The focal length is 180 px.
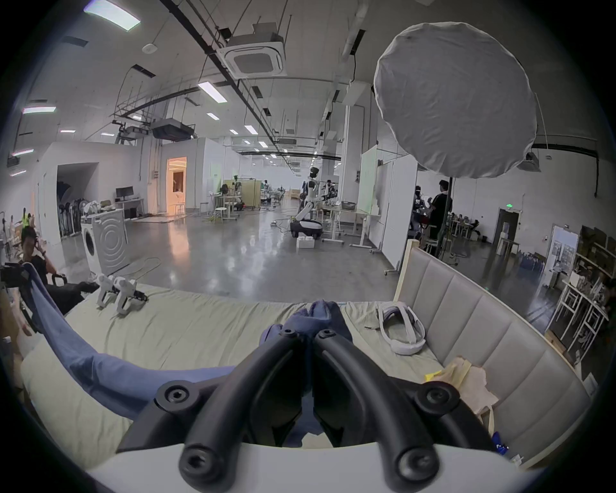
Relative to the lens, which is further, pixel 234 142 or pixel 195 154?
pixel 234 142

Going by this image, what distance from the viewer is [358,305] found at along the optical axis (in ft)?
3.130

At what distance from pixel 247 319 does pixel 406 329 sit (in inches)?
27.72

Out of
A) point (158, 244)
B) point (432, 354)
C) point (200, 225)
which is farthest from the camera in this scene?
point (200, 225)

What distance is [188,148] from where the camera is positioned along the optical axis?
5164mm

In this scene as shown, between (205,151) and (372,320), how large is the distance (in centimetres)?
714.6

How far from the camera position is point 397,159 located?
2.586m

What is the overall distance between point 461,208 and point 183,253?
892.6 centimetres

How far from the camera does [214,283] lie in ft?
6.349

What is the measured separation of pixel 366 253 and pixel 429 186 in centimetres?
526.4

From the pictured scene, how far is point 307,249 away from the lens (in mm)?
3375

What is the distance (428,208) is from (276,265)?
10.677 feet

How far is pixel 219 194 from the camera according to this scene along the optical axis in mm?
5673

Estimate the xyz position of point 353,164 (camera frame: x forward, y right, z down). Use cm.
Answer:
(504.9, 136.7, -249.8)

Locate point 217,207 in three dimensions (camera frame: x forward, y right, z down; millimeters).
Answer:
(5703, -3102, -1370)

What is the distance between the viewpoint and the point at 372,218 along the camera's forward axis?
390.2 centimetres

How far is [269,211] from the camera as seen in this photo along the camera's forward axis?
6583 mm

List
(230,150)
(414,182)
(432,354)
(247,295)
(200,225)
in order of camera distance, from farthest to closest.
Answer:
1. (230,150)
2. (200,225)
3. (414,182)
4. (247,295)
5. (432,354)

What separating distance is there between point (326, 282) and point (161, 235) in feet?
12.949

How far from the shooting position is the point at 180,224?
4411mm

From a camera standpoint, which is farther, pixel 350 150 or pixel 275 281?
pixel 350 150

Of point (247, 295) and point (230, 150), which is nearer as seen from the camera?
point (247, 295)

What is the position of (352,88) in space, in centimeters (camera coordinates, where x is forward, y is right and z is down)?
(283.1, 94.3, -333.9)
